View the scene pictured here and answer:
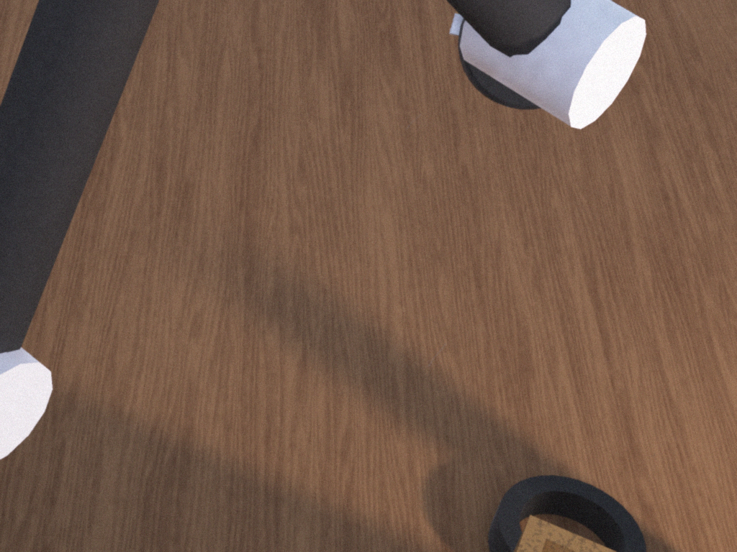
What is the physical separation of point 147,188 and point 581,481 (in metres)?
0.44

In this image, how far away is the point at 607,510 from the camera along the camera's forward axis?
3.677ft

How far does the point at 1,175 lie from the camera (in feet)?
2.49

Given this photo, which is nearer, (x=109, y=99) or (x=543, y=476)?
(x=109, y=99)

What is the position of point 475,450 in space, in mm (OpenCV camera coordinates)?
(79, 128, 1172)

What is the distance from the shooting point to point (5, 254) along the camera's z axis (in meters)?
0.77

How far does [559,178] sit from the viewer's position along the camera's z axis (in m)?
1.49

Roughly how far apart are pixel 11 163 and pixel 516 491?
49.4cm

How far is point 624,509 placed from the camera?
112.6 cm

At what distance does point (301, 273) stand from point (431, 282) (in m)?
0.11

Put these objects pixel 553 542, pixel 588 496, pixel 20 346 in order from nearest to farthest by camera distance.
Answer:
pixel 20 346
pixel 553 542
pixel 588 496

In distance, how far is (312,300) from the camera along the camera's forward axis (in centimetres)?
126.1

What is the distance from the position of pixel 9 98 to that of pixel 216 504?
1.312 feet

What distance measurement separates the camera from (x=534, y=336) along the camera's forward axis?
1.29 m

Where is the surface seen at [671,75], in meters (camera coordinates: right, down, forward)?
(0.324, -0.214, 1.704)

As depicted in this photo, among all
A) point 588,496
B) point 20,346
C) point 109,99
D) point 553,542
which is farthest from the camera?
point 588,496

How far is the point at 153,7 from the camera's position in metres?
0.74

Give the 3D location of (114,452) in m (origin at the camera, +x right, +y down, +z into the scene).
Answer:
(-0.172, 0.120, 1.082)

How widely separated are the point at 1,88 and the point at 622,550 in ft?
2.19

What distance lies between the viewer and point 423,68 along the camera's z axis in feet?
5.20

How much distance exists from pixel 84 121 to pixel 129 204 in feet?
1.81

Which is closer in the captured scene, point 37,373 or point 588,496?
point 37,373
